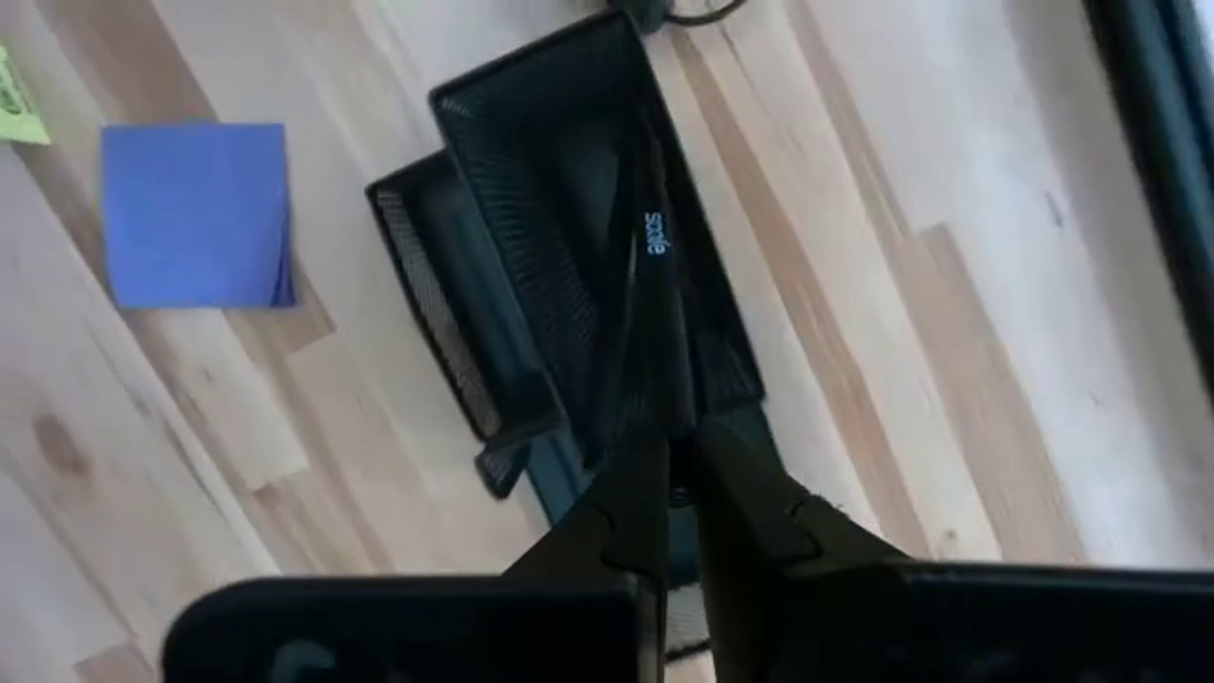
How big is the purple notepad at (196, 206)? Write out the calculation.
True size: about 7.6 cm
Edges: (194, 124), (199, 306)
Apparent size = sqrt((199 - 194)^2 + (306 - 124)^2) = 182 px
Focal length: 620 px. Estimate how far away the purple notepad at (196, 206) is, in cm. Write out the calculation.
Distance = focal length * true size / apparent size = 620 * 7.6 / 182 = 25.9 cm
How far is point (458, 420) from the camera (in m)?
0.274
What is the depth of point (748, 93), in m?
0.234
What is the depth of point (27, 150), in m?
0.259
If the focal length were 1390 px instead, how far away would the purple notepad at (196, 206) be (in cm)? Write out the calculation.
Distance = focal length * true size / apparent size = 1390 * 7.6 / 182 = 58.0 cm
